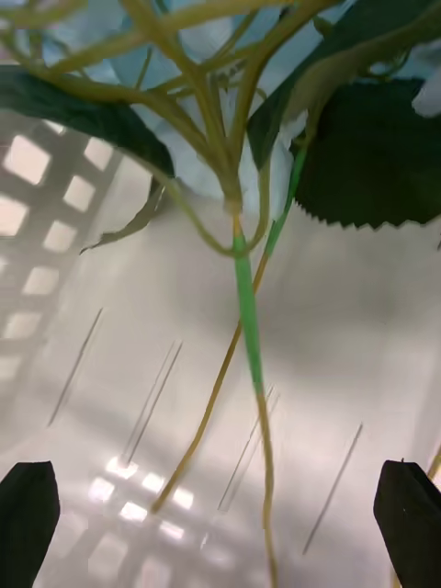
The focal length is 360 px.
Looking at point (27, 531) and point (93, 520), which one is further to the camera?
point (93, 520)

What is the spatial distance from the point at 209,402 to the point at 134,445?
0.05m

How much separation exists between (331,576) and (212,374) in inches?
4.81

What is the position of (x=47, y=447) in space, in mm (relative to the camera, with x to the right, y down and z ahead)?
(-99, 89, 207)

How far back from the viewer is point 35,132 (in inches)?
5.80

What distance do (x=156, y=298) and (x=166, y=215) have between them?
0.157ft

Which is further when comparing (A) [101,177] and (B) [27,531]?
(A) [101,177]

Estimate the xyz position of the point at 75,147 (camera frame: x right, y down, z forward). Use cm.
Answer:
(-6.8, -7.1, 17.2)

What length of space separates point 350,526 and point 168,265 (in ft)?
0.56

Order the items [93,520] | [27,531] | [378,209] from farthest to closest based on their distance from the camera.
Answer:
[93,520] → [378,209] → [27,531]

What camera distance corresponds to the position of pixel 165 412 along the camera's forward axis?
20.2cm

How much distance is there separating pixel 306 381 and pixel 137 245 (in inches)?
4.79

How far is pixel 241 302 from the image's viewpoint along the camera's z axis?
0.20m

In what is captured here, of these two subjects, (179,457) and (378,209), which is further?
(179,457)

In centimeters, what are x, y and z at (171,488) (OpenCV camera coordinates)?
(-2.6, 10.8, 19.9)

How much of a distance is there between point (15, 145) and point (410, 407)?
222 millimetres

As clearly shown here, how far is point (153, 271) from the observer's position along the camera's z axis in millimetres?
207

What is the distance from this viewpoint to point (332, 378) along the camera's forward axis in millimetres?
193

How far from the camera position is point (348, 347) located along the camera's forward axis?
19.4 cm

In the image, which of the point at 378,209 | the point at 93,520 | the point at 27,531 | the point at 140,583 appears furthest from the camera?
the point at 93,520

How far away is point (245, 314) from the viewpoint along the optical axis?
0.20 meters

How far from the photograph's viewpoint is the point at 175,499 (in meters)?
0.20

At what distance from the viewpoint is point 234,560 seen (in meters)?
0.19
